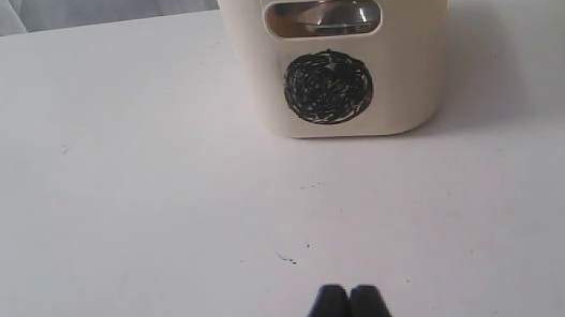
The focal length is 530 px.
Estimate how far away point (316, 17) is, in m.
0.38
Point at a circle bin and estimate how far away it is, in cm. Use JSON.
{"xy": [337, 40], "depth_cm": 36.3}
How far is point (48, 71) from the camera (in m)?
0.60
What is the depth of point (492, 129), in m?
0.42
